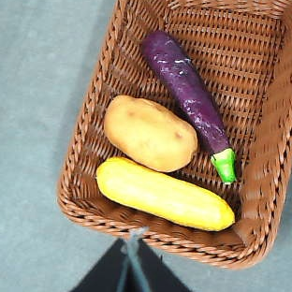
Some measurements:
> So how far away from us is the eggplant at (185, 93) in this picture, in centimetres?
39.5cm.
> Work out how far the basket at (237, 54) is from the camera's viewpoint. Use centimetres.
44.6cm.
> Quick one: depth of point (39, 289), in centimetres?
41.9cm.
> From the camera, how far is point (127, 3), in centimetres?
42.2cm.
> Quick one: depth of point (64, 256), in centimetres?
42.4cm.
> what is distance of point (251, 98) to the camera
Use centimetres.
42.7cm.
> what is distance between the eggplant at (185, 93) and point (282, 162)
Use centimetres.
10.8cm.
